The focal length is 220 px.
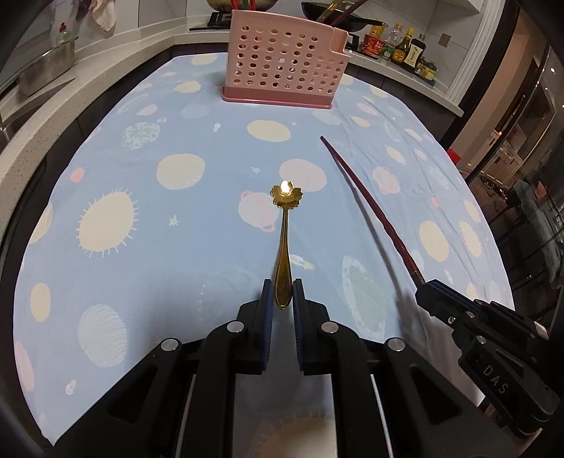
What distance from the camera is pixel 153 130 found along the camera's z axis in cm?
20.8

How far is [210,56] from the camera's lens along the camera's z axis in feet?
1.221

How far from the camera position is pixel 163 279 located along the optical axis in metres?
0.132

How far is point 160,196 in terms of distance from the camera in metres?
0.166

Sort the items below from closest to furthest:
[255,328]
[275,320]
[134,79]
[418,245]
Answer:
[255,328]
[275,320]
[418,245]
[134,79]

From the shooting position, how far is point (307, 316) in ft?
0.296

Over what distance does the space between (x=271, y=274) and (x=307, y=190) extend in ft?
0.298

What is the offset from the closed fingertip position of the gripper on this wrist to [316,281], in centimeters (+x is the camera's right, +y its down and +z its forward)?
(2.5, 0.4, 2.5)

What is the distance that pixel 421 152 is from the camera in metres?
0.326

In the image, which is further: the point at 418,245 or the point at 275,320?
the point at 418,245

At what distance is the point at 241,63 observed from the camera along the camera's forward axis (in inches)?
9.05

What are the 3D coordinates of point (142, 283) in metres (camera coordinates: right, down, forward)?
(-0.098, 0.039, 0.126)

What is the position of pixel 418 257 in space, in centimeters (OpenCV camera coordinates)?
(14.0, 2.9, 18.9)

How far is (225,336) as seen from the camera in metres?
0.072

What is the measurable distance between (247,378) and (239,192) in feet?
0.479

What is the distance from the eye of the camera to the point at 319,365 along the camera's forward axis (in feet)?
0.217

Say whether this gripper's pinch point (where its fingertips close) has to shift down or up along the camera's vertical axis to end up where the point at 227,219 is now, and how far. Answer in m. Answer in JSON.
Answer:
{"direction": "up", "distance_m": 0.042}

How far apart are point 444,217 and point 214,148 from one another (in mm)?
303

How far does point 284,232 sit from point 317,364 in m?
0.116

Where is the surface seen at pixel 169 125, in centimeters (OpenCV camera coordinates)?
(-13.9, -12.5, 21.7)

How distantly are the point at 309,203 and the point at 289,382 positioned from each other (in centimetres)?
14.6

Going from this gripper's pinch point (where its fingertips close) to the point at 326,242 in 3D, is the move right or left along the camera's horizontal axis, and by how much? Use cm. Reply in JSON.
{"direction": "right", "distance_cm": 3.7}

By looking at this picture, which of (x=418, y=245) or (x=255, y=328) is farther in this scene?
(x=418, y=245)

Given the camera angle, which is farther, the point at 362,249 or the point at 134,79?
the point at 134,79

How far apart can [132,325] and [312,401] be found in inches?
5.08

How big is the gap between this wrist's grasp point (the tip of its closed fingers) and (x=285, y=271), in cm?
2.2

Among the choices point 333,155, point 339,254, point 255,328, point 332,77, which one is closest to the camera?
point 255,328
